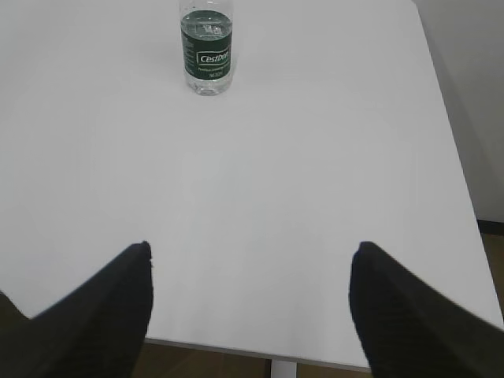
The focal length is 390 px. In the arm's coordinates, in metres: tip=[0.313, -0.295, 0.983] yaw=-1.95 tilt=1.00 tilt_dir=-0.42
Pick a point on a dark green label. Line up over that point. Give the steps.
Dark green label: at (207, 58)
Spot straight below the gripper: (226, 357)
Offset right in the image: about -0.030 m
Offset up in the image: about 0.307 m
Image right, in the arm's axes = (cos(yaw), sin(yaw)) = (cos(-1.95), sin(-1.95)) = (-0.370, -0.929)
Image up, in the arm's axes = (-sin(yaw), cos(yaw)) = (0.929, -0.370)
Move = offset right * image right + offset up * image up = -0.030 * (-0.370, -0.929) + 0.307 * (0.929, -0.370) = (0.296, -0.086) m
New position = tip + move = (0.313, -0.295) + (0.296, -0.086) = (0.609, -0.381) m
Length of the move = sqrt(0.296^2 + (-0.086)^2) = 0.308 m
Lined up before moving (within 0.02 m)? 0.308 >= 0.02, so no
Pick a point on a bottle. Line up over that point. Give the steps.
Bottle: at (205, 19)
Spot straight below the gripper: (226, 357)
Offset right in the image: about -0.032 m
Offset up in the image: about 0.317 m
Image right, in the arm's axes = (cos(yaw), sin(yaw)) = (cos(-1.95), sin(-1.95)) = (-0.370, -0.929)
Image up, in the arm's axes = (-sin(yaw), cos(yaw)) = (0.929, -0.370)
Move = offset right * image right + offset up * image up = -0.032 * (-0.370, -0.929) + 0.317 * (0.929, -0.370) = (0.306, -0.088) m
New position = tip + move = (0.313, -0.295) + (0.306, -0.088) = (0.619, -0.383) m
Length of the move = sqrt(0.306^2 + (-0.088)^2) = 0.318 m
Lined up before moving (within 0.02 m)? 0.318 >= 0.02, so no
